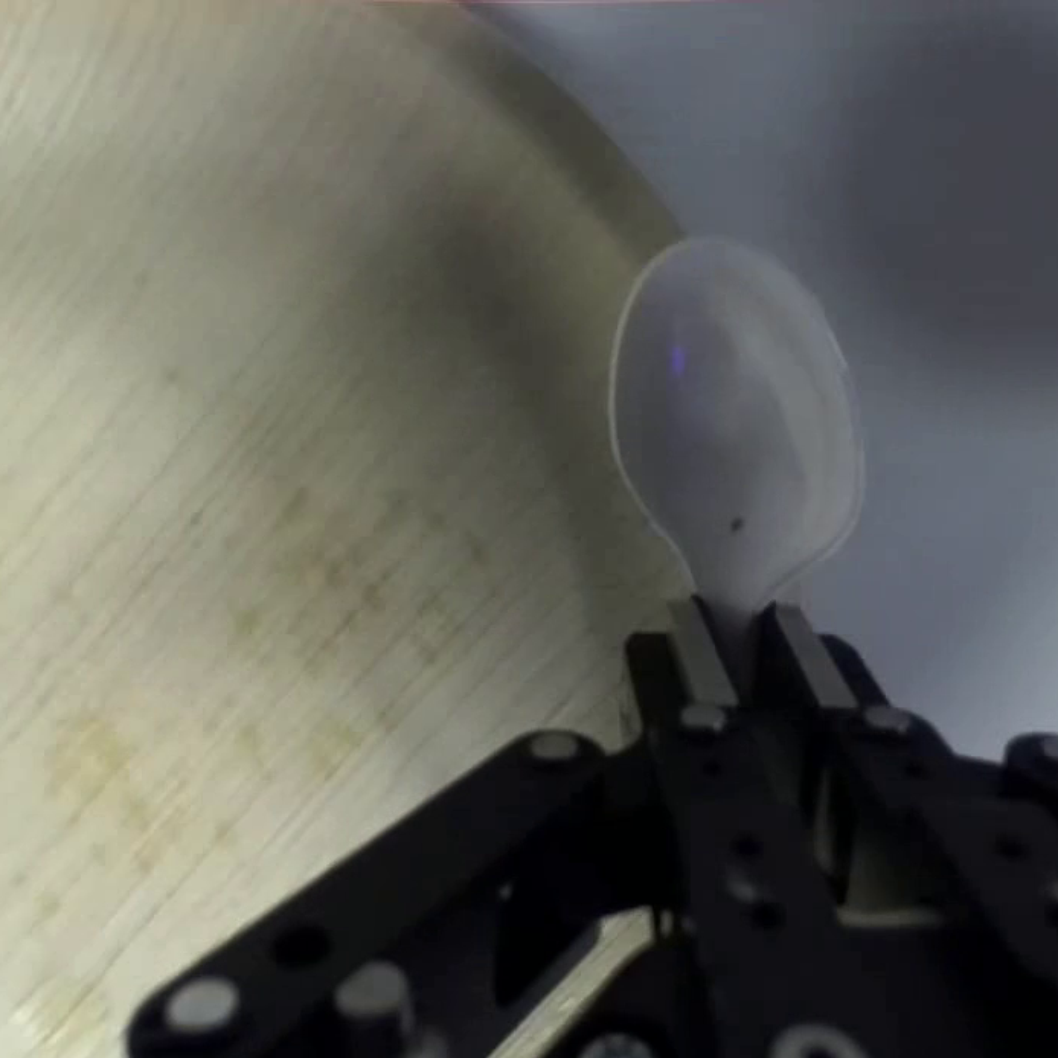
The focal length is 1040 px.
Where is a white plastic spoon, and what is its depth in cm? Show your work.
Pixel: (735, 403)
Opposite edges: (628, 487), (839, 346)
Apparent size = √((839 - 628)² + (487 - 346)²) = 254 px
Actual size ≈ 4.1 cm
Distance = focal length · actual size / apparent size = 1040 · 4.1 / 254 = 16.8 cm
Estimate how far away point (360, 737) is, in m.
0.207
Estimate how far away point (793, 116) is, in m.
0.216
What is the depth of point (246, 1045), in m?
0.078
